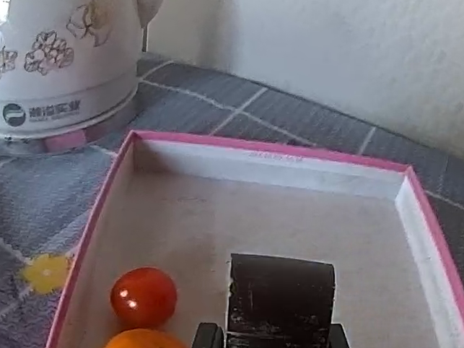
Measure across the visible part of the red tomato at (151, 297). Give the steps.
Real size ~ 3.2 cm
Edges: (109, 298), (177, 297)
Apparent size = sqrt((177 - 109)**2 + (298 - 297)**2) = 68 px
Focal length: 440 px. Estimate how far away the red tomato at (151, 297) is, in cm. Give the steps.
Distance from the camera = focal length * real size / apparent size = 440 * 3.2 / 68 = 20.7 cm
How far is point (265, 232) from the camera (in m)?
0.27
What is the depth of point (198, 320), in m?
0.21
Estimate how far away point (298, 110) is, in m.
0.39
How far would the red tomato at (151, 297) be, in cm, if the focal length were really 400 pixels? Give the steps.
Distance from the camera = focal length * real size / apparent size = 400 * 3.2 / 68 = 18.8 cm
